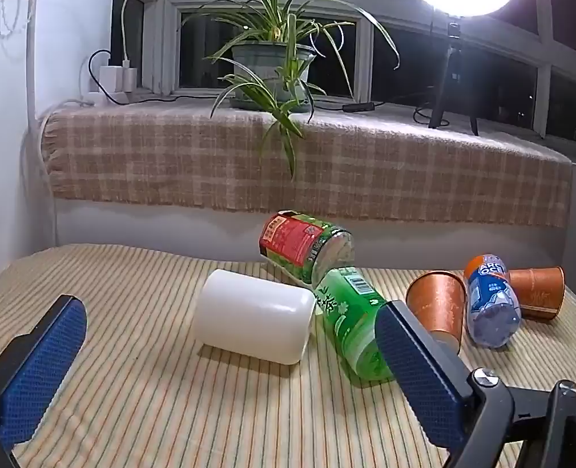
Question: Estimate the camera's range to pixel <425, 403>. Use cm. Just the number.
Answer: 7.9

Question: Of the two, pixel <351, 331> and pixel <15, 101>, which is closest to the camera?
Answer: pixel <351, 331>

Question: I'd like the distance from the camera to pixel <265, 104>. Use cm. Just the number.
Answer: 39.8

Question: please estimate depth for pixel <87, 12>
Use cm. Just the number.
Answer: 50.5

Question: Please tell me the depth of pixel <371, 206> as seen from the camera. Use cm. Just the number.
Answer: 50.2

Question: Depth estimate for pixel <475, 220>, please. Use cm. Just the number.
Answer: 52.8

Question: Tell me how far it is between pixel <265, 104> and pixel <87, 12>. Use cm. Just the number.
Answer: 46.4

